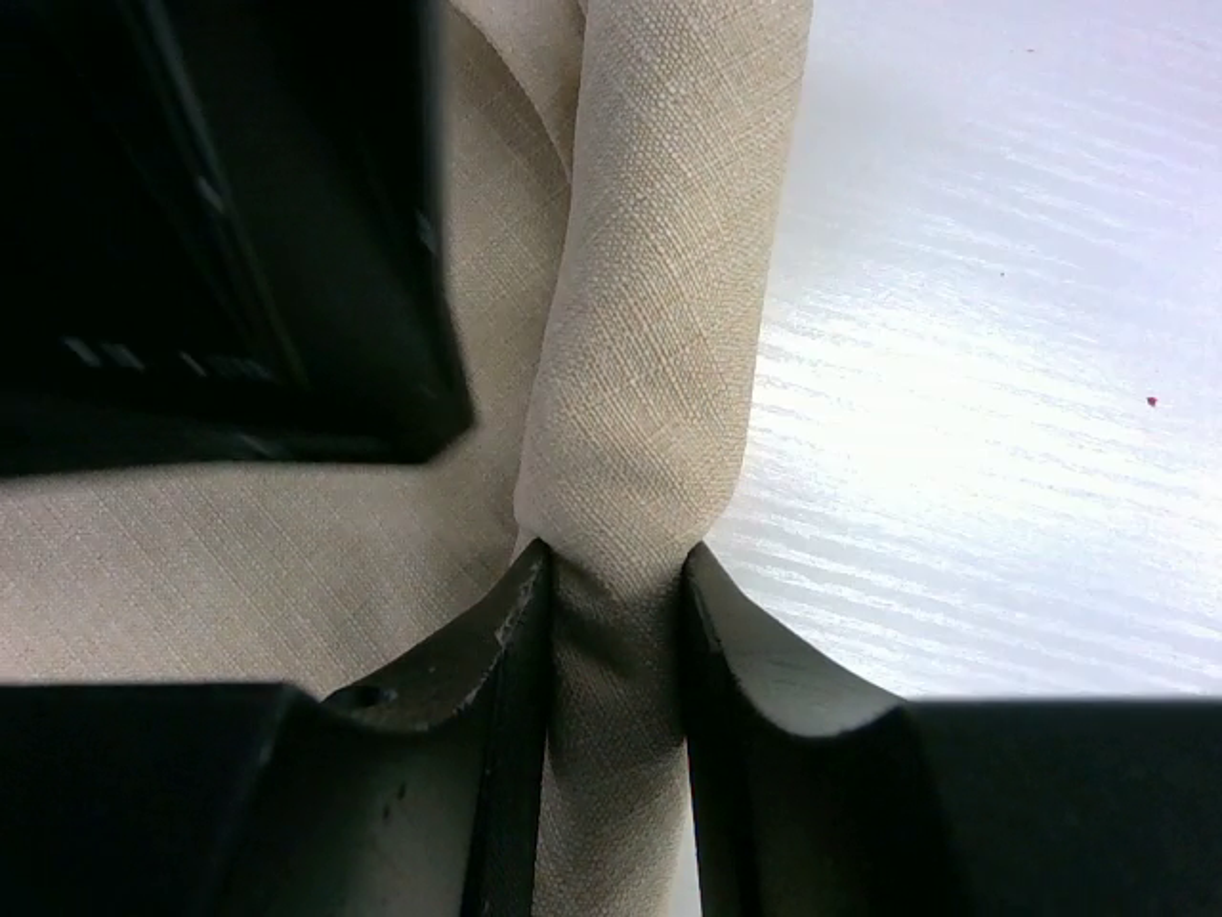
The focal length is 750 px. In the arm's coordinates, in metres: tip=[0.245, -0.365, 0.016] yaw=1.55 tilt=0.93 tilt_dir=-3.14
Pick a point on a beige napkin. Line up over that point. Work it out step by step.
Beige napkin: pixel (617, 128)
Where the gripper would land: (613, 555)
Offset right in the image ≈ 0.001 m
Offset up in the image ≈ 0.075 m
Image right, in the arm's axes = (cos(yaw), sin(yaw)) = (cos(1.55), sin(1.55)) = (0.021, 1.000)
Image up, in the arm's axes = (-sin(yaw), cos(yaw)) = (-1.000, 0.021)
Move = offset right × image right + offset up × image up = 0.001 × (0.021, 1.000) + 0.075 × (-1.000, 0.021) = (-0.075, 0.003) m
Goal = tip + move = (0.245, -0.365) + (-0.075, 0.003) = (0.170, -0.362) m
Distance to move = √((-0.075)² + 0.003²) = 0.075 m
Lined up already (within 0.02 m)? 0.075 ≥ 0.02, so no
